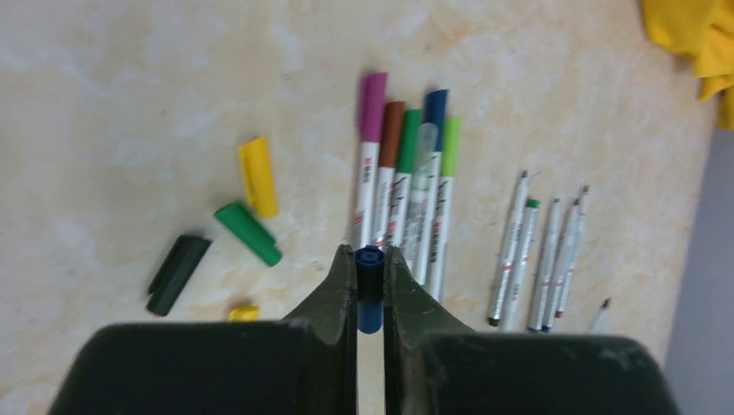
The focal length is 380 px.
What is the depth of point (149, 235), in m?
0.18
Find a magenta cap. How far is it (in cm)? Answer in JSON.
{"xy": [376, 79], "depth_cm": 22.0}
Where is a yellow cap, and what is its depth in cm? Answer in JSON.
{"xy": [253, 151], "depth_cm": 18.7}
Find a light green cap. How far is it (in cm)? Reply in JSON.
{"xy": [452, 125], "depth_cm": 25.6}
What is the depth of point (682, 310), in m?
0.62
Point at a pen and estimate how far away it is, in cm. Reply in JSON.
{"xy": [511, 239], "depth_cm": 31.3}
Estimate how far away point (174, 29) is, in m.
0.17
